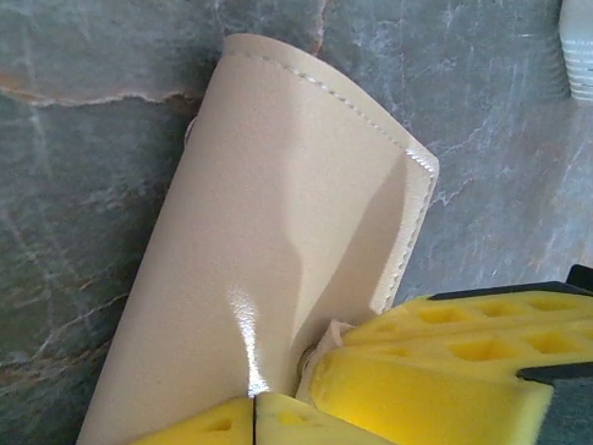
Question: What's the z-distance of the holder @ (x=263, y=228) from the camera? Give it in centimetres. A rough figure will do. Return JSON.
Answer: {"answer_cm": 8}

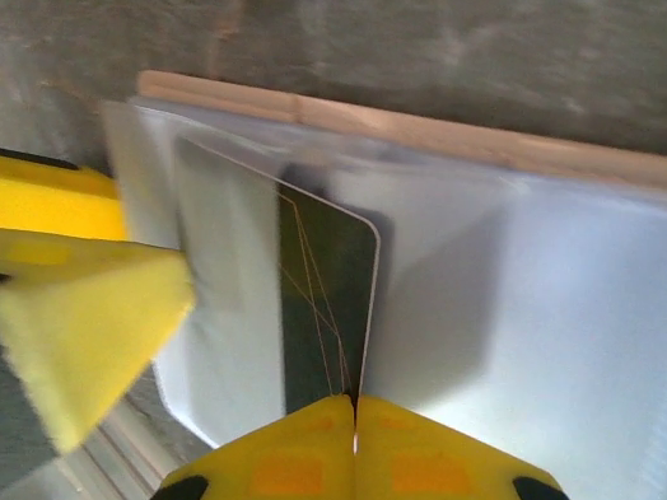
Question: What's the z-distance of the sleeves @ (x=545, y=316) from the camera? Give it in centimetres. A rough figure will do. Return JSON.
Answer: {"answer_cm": 7}

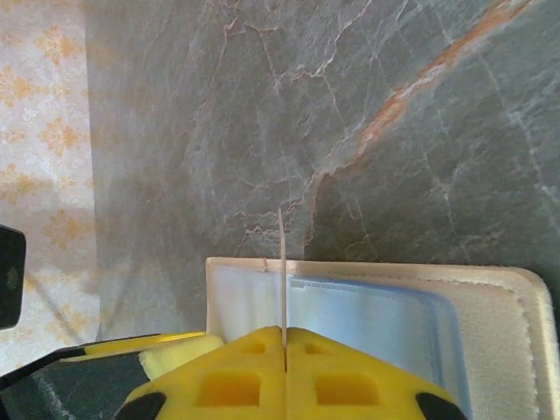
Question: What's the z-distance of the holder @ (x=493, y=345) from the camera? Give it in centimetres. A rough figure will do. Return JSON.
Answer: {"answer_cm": 8}

